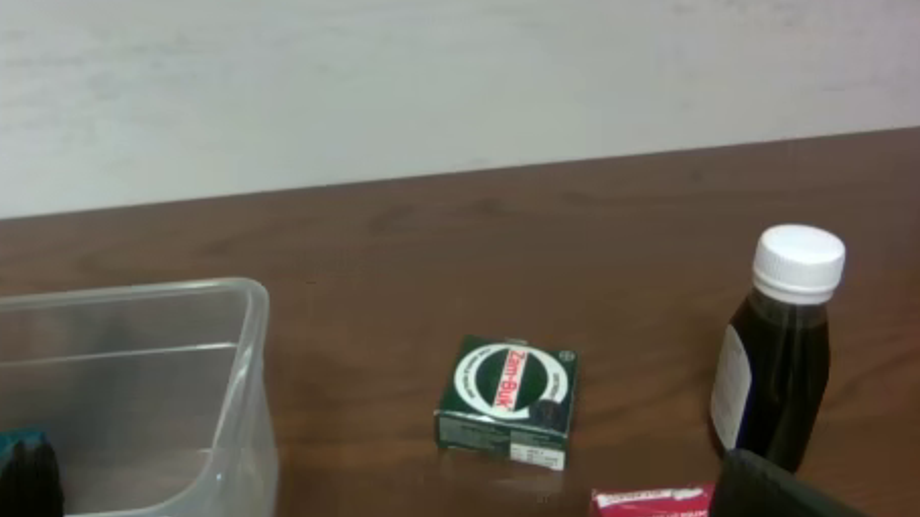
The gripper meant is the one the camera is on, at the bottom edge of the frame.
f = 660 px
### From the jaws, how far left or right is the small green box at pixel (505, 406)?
Right by 5.6 cm

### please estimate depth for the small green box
About 31.1 cm

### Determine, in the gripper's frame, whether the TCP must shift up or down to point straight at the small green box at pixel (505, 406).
Down

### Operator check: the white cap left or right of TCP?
Right

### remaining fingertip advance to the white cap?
About 15.4 cm

